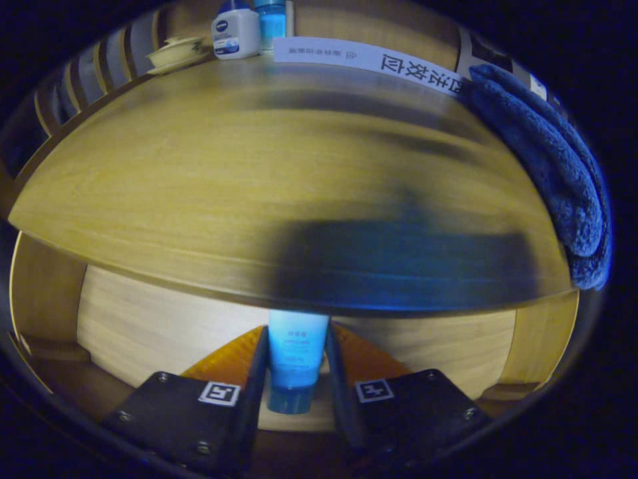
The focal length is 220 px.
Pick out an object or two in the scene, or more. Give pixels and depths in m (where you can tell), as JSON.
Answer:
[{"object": "blue container", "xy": [272, 23]}, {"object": "pale dish", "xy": [177, 53]}, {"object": "open wooden drawer", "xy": [153, 326], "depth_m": 0.142}, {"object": "light blue squeeze tube", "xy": [296, 359], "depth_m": 0.112}, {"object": "blue fluffy towel", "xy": [559, 173]}, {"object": "wooden countertop", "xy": [240, 179]}]

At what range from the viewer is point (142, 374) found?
12.0cm

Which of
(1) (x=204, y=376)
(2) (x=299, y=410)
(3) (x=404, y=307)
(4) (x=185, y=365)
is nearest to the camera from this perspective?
(3) (x=404, y=307)

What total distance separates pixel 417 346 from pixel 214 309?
17.0cm

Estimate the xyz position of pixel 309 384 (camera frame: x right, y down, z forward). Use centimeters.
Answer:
(-0.4, 10.8, 11.1)

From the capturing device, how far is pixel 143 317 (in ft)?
0.470

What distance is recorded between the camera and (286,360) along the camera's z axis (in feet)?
0.364

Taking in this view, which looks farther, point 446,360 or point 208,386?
point 446,360

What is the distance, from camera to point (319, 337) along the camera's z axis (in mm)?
118

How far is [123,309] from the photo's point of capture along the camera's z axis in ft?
0.465

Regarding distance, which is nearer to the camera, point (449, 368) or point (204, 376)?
point (204, 376)

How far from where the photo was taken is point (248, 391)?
0.060m

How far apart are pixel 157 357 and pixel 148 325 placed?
0.123 ft

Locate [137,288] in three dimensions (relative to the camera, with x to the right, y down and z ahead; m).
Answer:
(-0.174, 0.053, 0.151)

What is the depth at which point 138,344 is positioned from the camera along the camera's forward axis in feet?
0.435

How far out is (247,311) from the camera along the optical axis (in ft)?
0.505

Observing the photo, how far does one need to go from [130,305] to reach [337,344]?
200 millimetres
